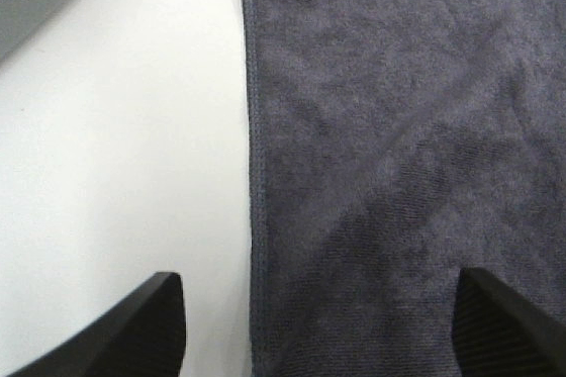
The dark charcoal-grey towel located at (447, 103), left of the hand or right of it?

right

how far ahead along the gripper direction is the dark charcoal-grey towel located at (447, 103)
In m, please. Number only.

0.152

